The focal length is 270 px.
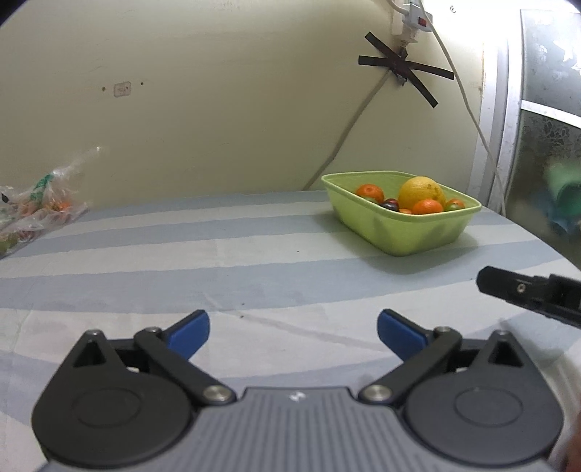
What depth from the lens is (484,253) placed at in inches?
11.42

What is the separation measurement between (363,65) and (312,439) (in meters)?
0.536

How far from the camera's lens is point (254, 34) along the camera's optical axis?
1.133 feet

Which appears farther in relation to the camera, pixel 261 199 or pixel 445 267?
pixel 261 199

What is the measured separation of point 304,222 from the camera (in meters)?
0.358

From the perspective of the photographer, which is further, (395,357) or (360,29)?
(360,29)

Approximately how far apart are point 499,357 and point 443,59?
2.020ft

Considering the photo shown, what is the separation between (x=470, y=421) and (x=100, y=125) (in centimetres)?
56.5

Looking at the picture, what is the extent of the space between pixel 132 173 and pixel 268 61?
12.29 inches

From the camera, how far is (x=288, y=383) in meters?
0.153

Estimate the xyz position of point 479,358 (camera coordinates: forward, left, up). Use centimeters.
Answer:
(6.7, -5.8, -3.5)

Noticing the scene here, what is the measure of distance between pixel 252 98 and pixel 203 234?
0.254 meters

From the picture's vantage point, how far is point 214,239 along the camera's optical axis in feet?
1.026

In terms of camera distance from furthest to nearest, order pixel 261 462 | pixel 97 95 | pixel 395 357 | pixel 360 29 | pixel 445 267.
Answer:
1. pixel 360 29
2. pixel 97 95
3. pixel 445 267
4. pixel 395 357
5. pixel 261 462

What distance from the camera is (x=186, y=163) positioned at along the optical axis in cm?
43.5

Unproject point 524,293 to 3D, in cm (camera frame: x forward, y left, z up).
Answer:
(11.7, -13.5, -2.6)

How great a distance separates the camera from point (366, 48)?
15.31 inches

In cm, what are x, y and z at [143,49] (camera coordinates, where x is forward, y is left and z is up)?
(30.9, 26.1, 34.0)

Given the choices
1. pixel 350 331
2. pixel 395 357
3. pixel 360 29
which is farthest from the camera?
pixel 360 29

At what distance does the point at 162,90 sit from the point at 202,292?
1.194 feet

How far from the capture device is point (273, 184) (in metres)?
0.494

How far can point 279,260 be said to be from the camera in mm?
273
